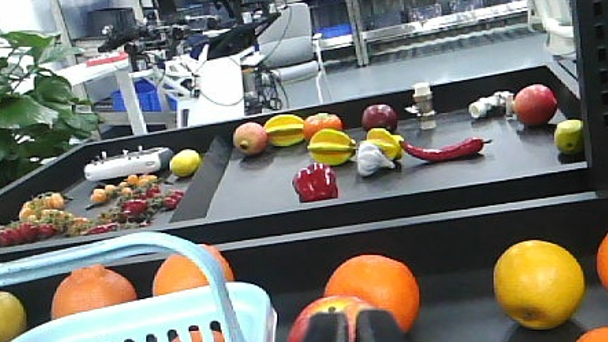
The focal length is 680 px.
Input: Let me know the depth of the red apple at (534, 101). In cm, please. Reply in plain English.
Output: The distance from the camera to the red apple at (534, 101) is 130.3 cm.
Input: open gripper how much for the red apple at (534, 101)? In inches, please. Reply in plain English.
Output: The width across the red apple at (534, 101) works out to 3.1 in.
